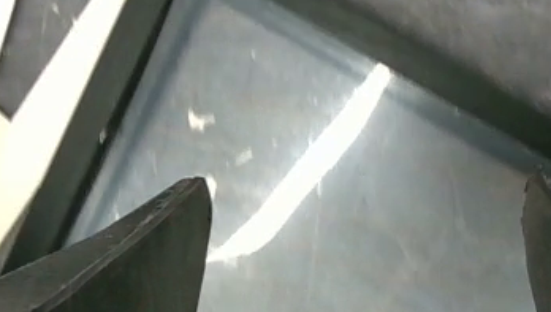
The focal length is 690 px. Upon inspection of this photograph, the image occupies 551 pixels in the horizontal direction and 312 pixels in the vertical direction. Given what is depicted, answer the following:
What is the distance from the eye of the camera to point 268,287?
0.256 m

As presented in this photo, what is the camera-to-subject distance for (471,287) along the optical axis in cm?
22.8

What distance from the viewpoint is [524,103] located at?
0.705 ft

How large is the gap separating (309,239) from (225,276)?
36 millimetres

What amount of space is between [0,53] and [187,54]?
8.4cm

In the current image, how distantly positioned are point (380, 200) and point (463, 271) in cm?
3.7

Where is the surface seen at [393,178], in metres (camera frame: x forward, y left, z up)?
(0.235, -0.041, -0.008)

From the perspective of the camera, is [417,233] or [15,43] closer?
[417,233]

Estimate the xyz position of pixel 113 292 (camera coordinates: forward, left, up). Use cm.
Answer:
(9.6, 2.1, -1.8)

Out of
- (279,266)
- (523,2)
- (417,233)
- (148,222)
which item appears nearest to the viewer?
(148,222)

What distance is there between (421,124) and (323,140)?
0.036m

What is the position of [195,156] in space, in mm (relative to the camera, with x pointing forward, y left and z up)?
(262, 29, 0)

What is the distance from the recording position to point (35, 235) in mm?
277

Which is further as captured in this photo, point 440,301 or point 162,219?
point 440,301

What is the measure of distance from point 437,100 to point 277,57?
60 millimetres

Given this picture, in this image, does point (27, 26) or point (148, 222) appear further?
point (27, 26)

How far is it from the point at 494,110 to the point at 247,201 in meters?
0.095

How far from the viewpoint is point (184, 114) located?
0.263m

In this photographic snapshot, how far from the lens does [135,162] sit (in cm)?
27.2

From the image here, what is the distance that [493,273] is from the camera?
0.736ft

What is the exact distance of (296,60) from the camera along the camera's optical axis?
9.59 inches

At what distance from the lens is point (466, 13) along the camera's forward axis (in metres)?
0.220

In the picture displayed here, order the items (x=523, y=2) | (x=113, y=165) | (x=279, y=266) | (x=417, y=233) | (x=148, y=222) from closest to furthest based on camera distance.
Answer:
(x=148, y=222) < (x=523, y=2) < (x=417, y=233) < (x=279, y=266) < (x=113, y=165)
